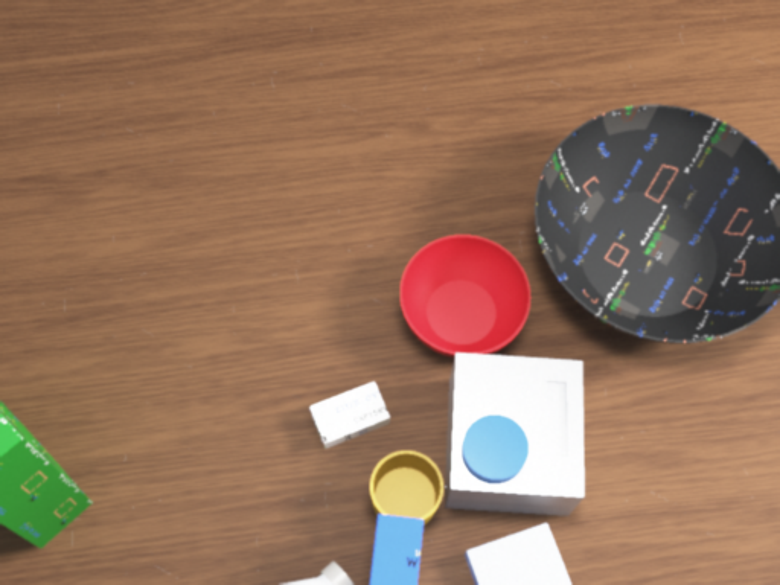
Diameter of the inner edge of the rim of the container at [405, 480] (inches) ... 2.2
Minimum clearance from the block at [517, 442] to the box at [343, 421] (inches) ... 2.0
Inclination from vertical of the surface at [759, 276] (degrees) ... 37
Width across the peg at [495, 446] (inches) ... 2.1
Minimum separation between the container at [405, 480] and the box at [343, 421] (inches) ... 1.5
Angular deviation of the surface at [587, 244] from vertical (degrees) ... 88
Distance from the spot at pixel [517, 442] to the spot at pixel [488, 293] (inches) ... 7.4
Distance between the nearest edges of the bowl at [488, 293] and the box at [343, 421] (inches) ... 2.1
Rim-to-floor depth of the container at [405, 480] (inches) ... 1.6
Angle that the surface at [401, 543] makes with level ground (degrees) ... 0
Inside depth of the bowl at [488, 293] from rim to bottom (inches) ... 1.7
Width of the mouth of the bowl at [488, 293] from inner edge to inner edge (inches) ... 4.4
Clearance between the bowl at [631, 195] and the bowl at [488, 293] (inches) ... 0.9
